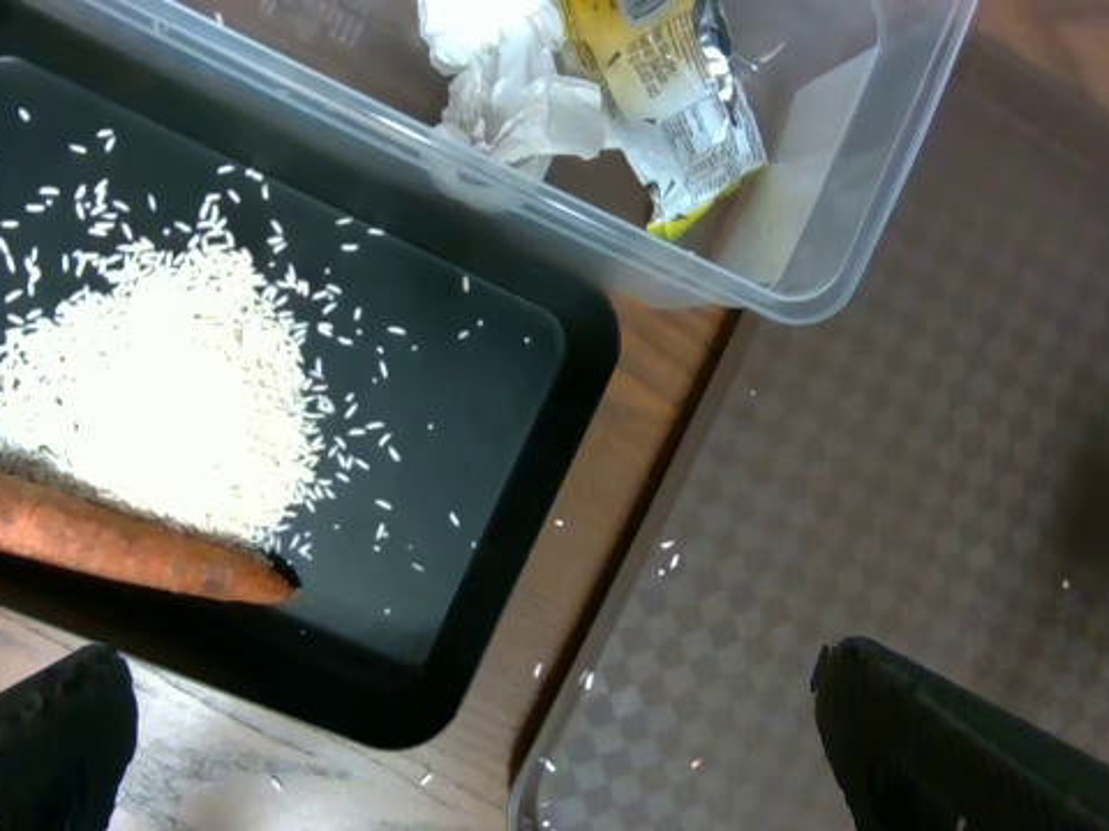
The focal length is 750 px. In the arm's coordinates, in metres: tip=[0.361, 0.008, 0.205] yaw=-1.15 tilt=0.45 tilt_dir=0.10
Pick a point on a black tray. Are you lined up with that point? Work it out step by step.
Black tray: at (359, 659)
Going straight down, the gripper lands at: (387, 485)
Offset right in the picture ≈ -0.011 m
Offset up in the picture ≈ -0.071 m
Picture right, in the arm's axes = (cos(yaw), sin(yaw)) = (cos(-1.15), sin(-1.15)) = (0.408, -0.913)
Picture up, in the arm's axes = (-sin(yaw), cos(yaw)) = (0.913, 0.408)
Move = offset right · picture right + offset up · picture up = -0.011 · (0.408, -0.913) + (-0.071) · (0.913, 0.408) = (-0.069, -0.019) m
New position = tip + move = (0.361, 0.008) + (-0.069, -0.019) = (0.292, -0.011) m
Distance to move = √((-0.069)² + (-0.019)²) = 0.072 m
Lined up (within 0.02 m)? 0.072 ≥ 0.02, so no
